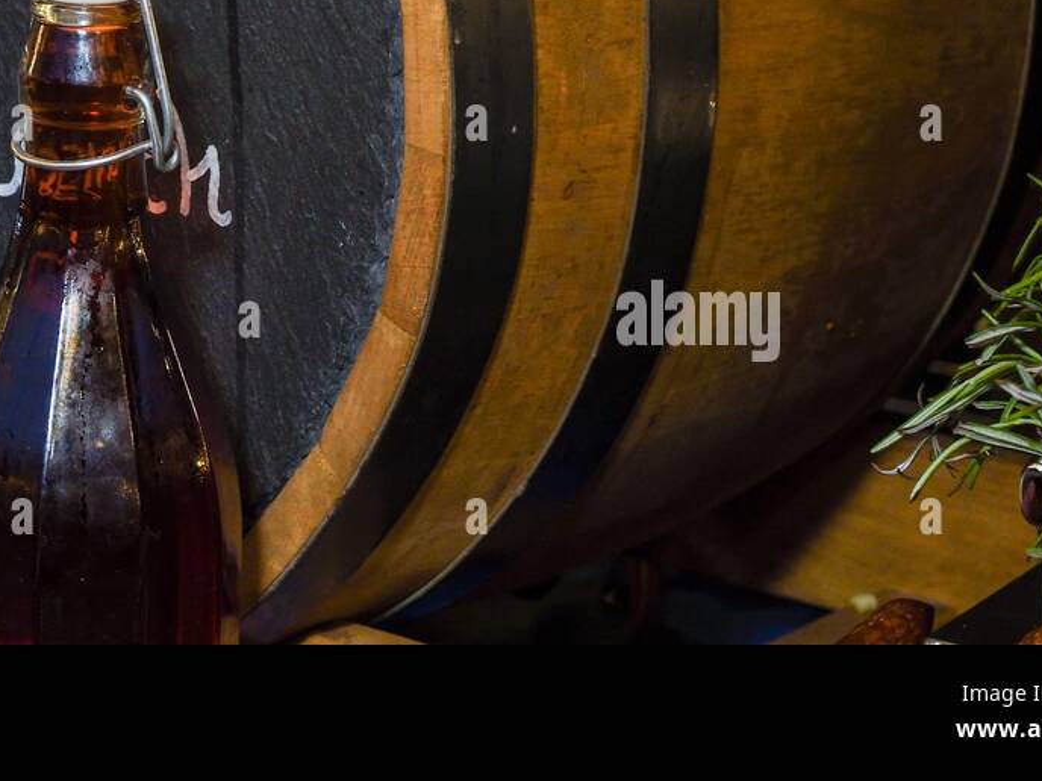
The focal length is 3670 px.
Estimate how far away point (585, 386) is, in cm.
113.5
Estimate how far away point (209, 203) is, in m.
1.139
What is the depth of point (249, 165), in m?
1.131
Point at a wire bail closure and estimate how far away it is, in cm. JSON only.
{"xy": [147, 102], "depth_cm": 104.0}
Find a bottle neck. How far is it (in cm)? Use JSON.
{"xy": [82, 112], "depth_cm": 103.2}
